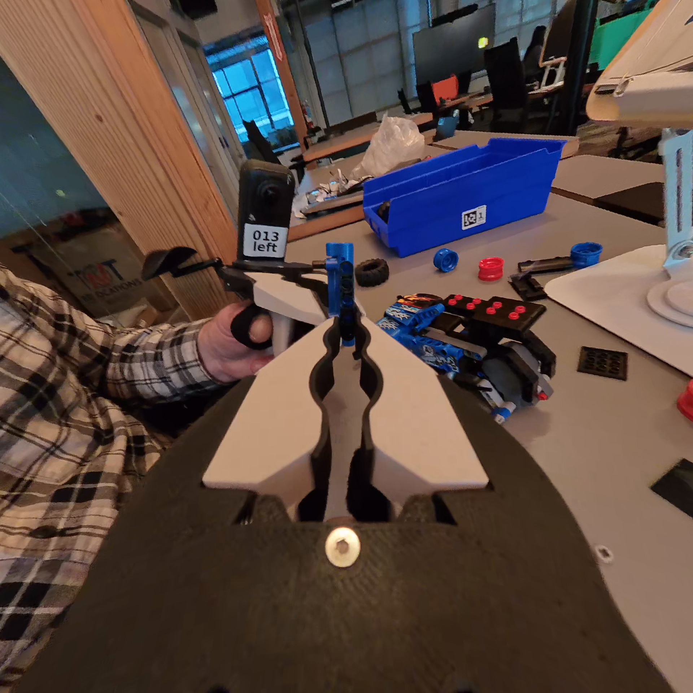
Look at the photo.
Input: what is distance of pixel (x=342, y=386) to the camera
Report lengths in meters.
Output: Estimated at 0.315 meters.
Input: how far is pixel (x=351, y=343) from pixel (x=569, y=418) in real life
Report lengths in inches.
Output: It's about 7.4 inches.
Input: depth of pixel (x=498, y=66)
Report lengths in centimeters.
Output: Roughly 202.2 centimeters.
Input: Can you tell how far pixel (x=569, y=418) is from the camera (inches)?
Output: 8.8 inches.
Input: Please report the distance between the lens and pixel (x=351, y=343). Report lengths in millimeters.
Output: It's about 163 millimeters away.
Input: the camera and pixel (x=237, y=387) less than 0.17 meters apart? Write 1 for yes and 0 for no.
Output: 1
